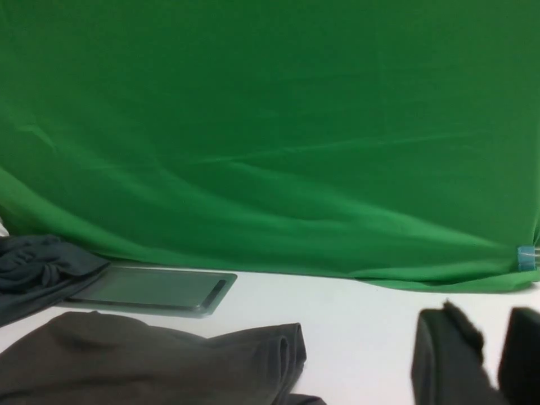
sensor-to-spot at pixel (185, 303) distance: 25.5 inches
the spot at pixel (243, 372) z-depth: 19.2 inches
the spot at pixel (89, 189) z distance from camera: 29.0 inches
